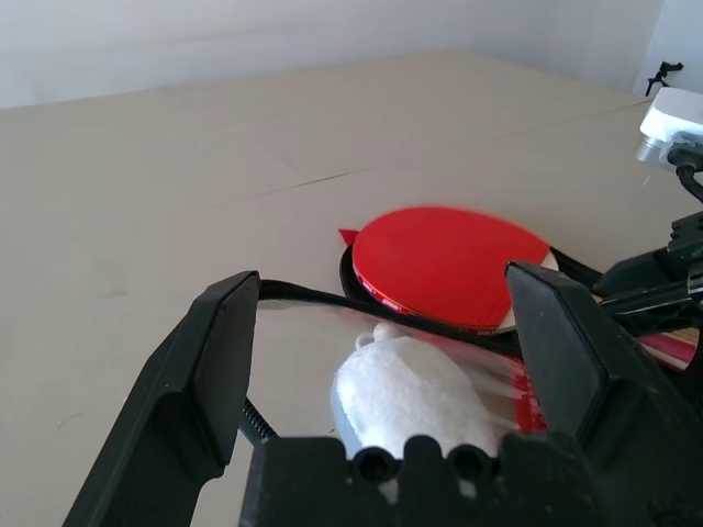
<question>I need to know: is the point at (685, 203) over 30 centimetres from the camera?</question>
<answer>Yes.</answer>
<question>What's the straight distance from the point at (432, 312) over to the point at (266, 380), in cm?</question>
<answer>12.2 centimetres.</answer>
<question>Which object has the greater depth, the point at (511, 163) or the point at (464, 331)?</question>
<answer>The point at (511, 163).</answer>
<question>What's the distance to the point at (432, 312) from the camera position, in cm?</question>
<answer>30.6 centimetres.</answer>
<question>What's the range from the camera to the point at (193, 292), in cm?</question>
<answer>34.9 centimetres.</answer>
